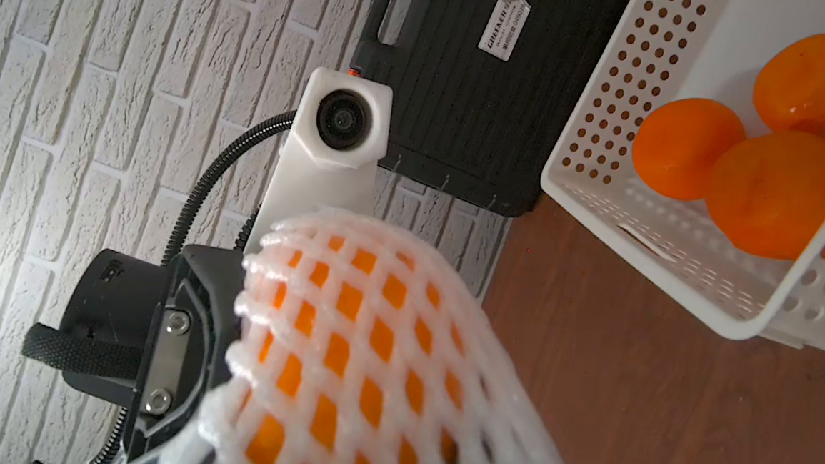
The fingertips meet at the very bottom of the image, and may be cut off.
Pointing the fingers straight at the orange seen at (820,85) calls for a shift of 11 inches right and 0 inches up.
The orange seen at (820,85) lies at roughly 11 inches from the camera.
